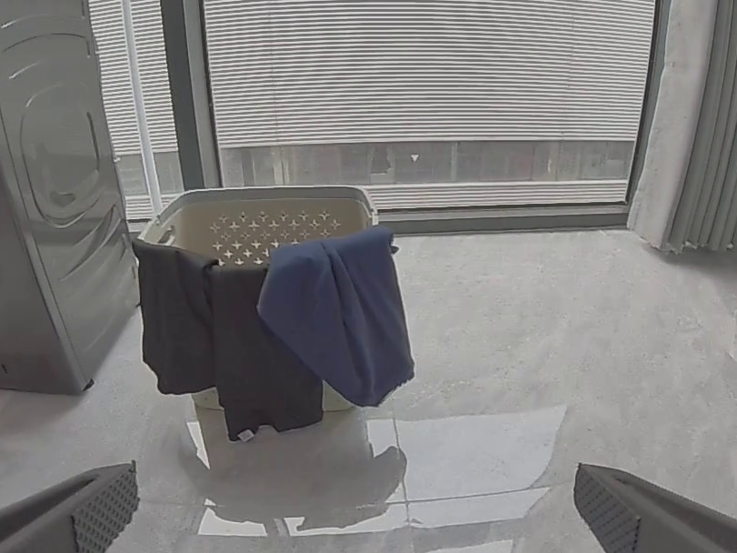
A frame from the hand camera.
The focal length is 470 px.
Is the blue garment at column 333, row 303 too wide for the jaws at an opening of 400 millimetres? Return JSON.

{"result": false}

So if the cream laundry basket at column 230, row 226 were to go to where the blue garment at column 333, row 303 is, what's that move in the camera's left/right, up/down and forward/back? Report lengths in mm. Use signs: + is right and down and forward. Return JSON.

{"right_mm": 211, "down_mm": 111, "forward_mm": -274}

